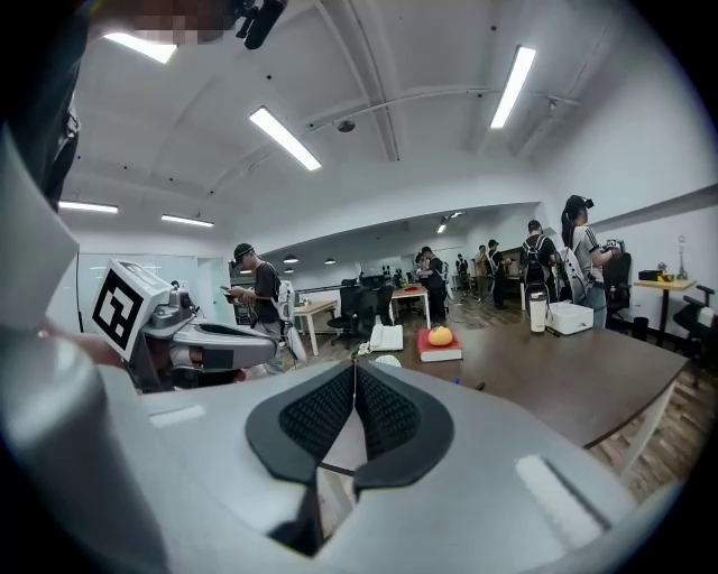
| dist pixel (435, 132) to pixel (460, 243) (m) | 4.15 |
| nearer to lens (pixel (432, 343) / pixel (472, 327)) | pixel (432, 343) |
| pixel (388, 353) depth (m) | 0.75 |
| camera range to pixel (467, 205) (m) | 2.65 |
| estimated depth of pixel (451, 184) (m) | 2.69 |
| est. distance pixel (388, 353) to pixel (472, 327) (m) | 2.69 |
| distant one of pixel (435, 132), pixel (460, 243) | pixel (460, 243) |
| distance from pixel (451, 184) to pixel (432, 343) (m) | 3.21 |
